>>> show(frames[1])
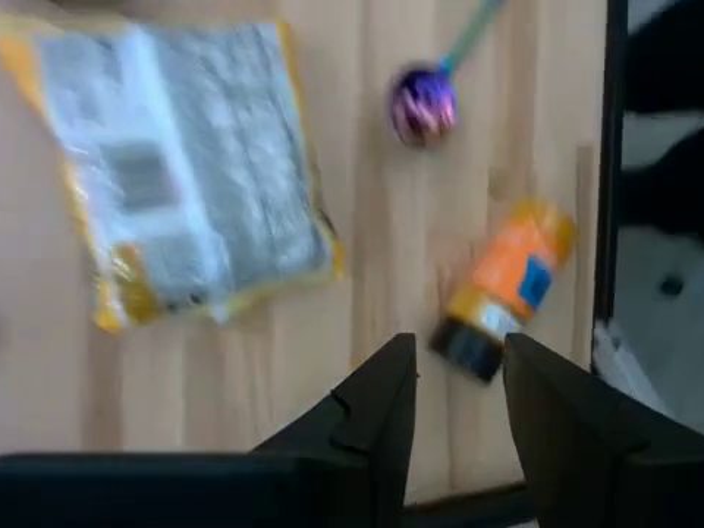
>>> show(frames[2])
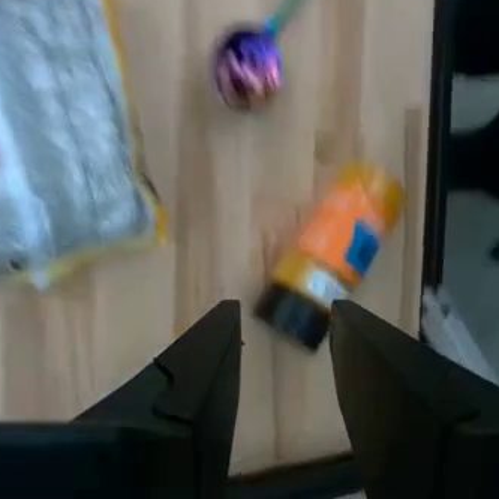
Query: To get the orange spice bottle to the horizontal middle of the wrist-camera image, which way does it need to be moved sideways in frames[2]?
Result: left
